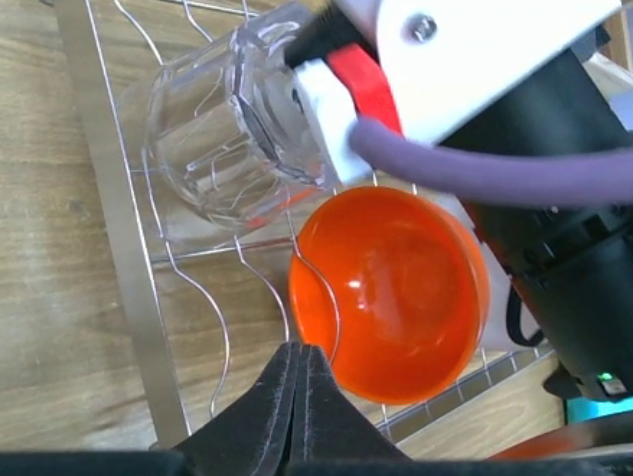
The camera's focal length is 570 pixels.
The estimated distance from the surface at (418,173) to the surface at (364,36) is 2.8 cm.
From the look of it, the surface at (58,232) is 27.2 cm from the camera.
Comparing the surface at (364,36) with the surface at (179,143), the object at greater depth is the surface at (179,143).
Relative to the camera, the surface at (418,173) sits at a depth of 10.5 cm.
